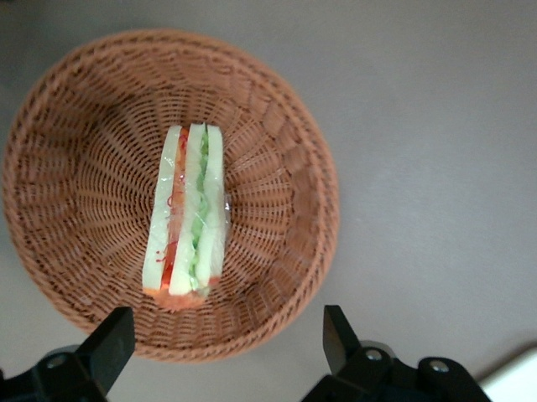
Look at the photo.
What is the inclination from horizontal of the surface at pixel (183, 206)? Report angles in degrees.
44 degrees.
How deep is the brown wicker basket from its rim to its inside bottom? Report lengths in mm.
42 millimeters.
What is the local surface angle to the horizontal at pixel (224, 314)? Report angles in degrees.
61 degrees.
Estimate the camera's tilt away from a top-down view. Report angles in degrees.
12 degrees.
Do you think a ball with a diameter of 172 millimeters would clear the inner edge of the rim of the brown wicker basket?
Yes.
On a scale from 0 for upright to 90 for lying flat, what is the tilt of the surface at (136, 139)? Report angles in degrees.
84 degrees.
